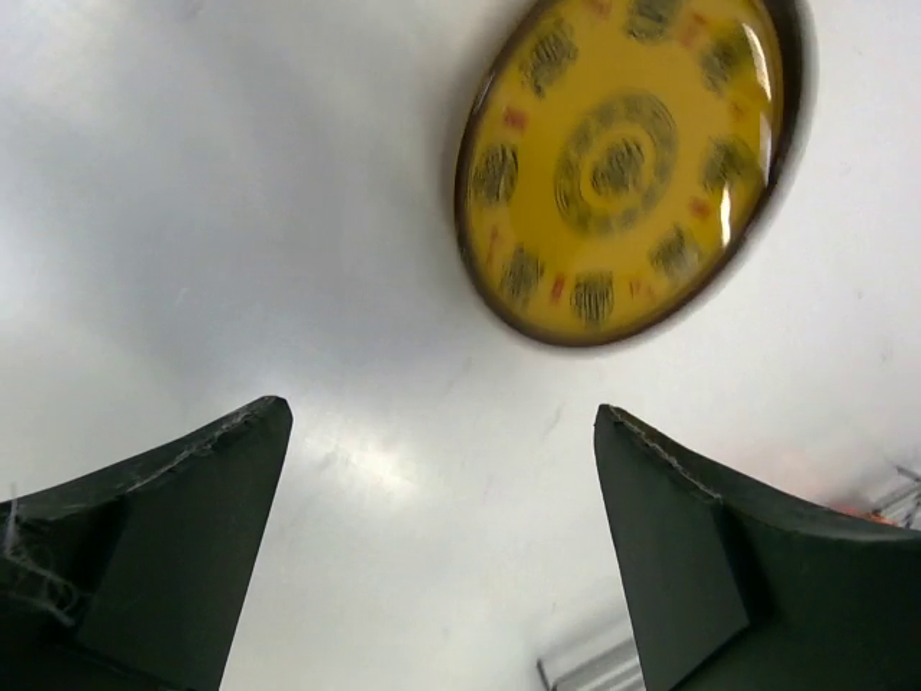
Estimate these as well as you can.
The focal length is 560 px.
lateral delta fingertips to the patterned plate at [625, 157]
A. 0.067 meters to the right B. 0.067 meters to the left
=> A. 0.067 meters to the right
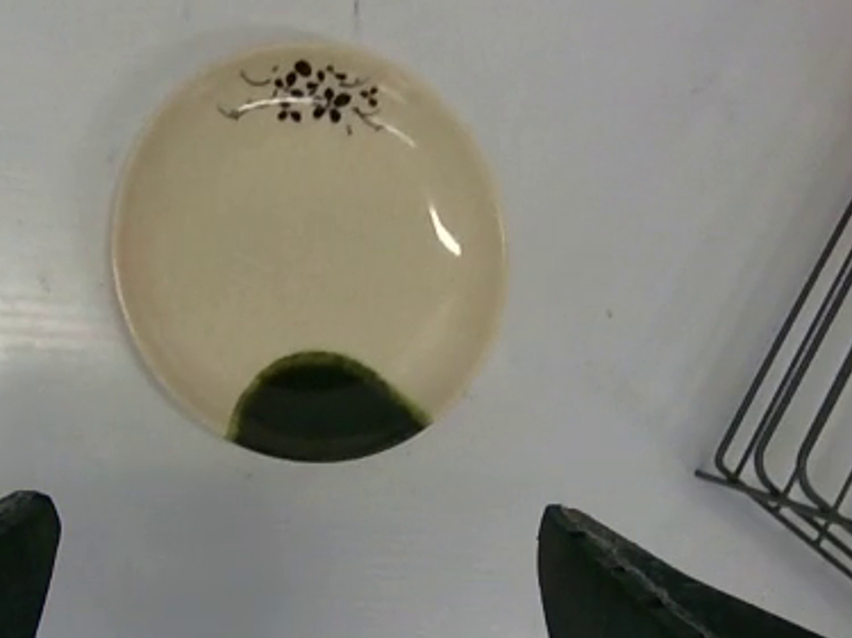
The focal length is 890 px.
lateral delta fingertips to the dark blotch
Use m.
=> 0.004 meters to the right
